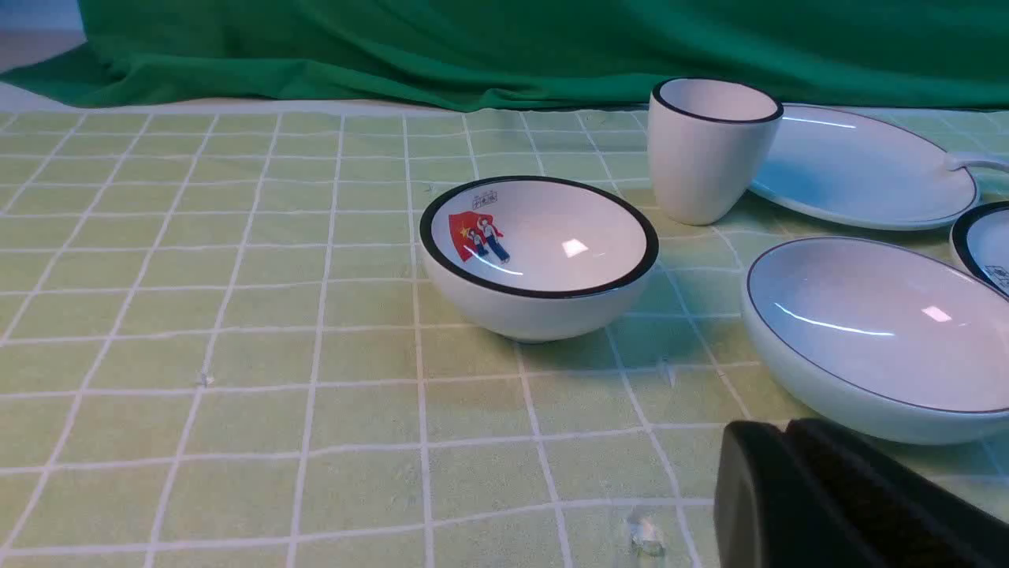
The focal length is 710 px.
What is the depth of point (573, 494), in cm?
27.0
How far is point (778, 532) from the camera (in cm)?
8.8
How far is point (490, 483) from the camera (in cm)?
27.2
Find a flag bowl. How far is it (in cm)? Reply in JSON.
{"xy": [540, 252], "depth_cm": 37.9}
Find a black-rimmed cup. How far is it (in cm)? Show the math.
Pixel: (713, 151)
Endpoints: (704, 225), (719, 81)
Size in pixels = √((719 − 704)² + (225 − 81)²) = 145 px
True size ≈ 9.0 cm
Distance from the camera = focal length × true size ÷ size in pixels = 710 × 9.0 ÷ 145 = 44.1 cm
